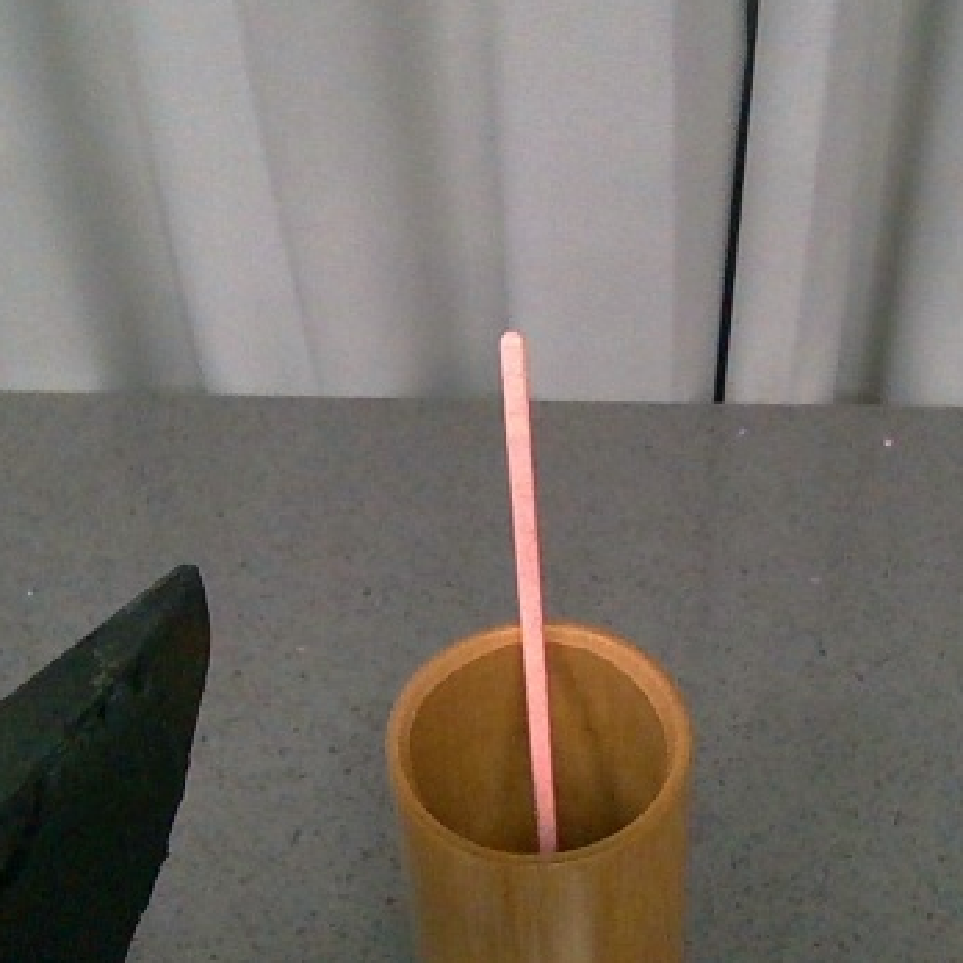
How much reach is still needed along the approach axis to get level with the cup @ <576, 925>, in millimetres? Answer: 83 millimetres
